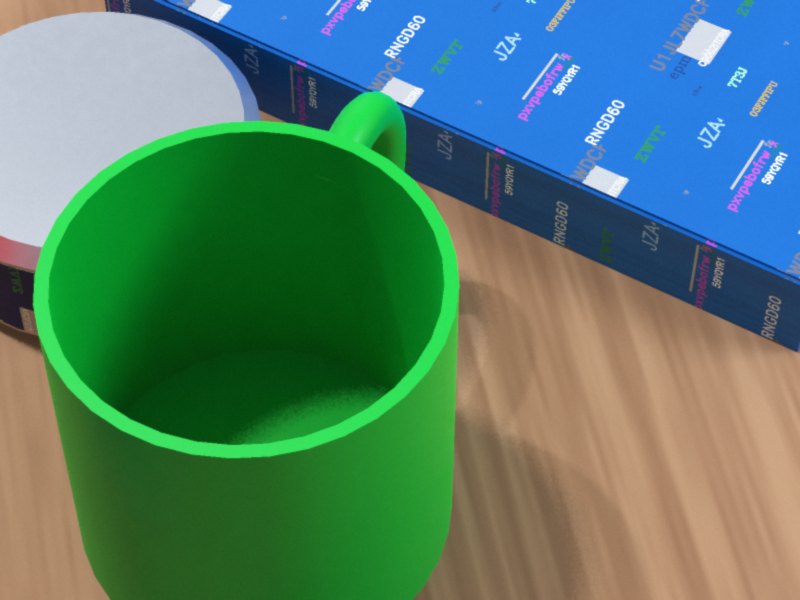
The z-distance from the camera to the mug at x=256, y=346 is fifty-five centimetres.
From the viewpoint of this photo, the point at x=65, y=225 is forty-seven centimetres away.
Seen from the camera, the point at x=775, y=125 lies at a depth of fifty-seven centimetres.
